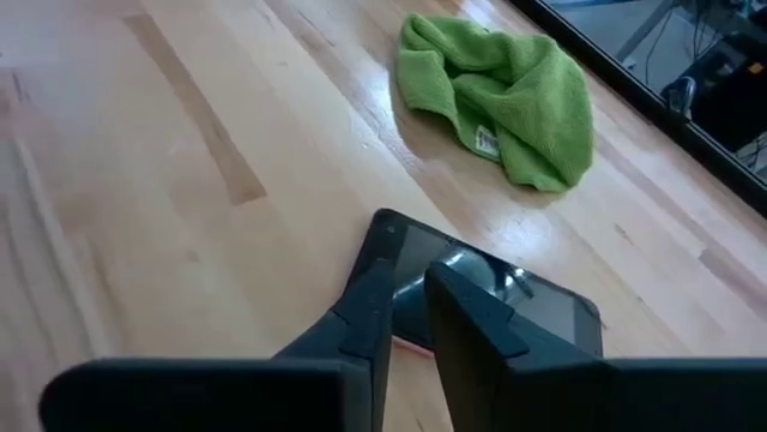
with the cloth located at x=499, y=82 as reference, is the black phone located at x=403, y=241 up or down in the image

down

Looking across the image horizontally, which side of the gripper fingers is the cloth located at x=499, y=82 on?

right

